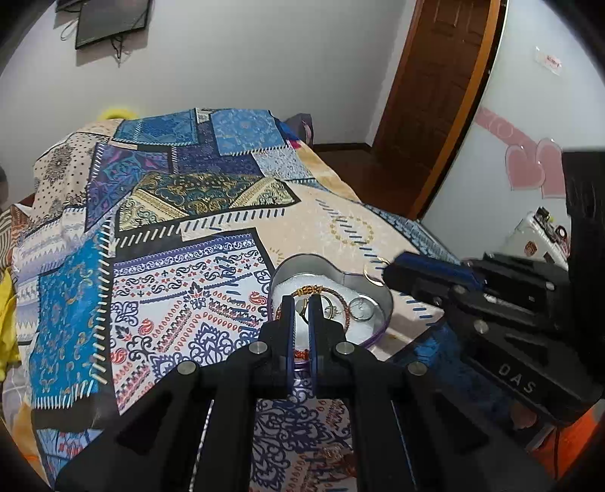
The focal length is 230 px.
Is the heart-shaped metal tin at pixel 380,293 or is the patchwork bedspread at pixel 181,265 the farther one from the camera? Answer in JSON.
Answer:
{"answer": "patchwork bedspread"}
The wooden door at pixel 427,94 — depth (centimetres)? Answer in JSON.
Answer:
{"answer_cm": 132.9}
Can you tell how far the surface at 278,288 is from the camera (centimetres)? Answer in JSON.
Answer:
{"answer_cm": 18.5}
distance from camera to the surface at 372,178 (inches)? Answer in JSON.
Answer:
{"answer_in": 69.7}
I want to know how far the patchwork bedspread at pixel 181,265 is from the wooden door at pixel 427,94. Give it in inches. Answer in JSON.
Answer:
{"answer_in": 76.6}
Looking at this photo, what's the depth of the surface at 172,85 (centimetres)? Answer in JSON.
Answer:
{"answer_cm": 88.6}
